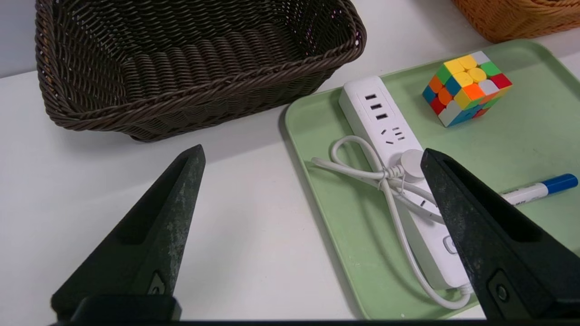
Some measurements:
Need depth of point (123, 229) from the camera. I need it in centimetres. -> About 7.6 cm from the camera.
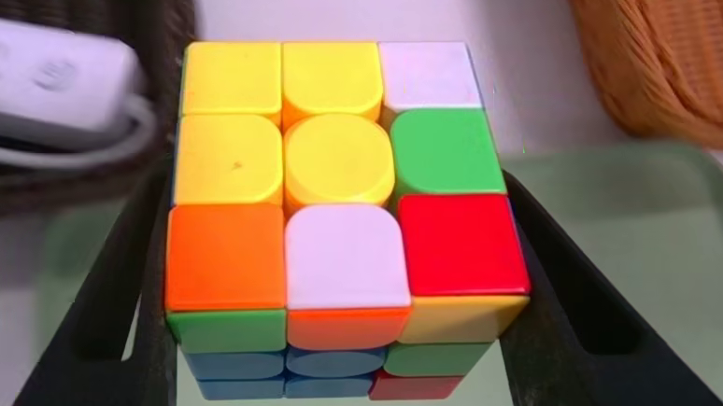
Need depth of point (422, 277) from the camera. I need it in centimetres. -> About 10.0 cm from the camera.
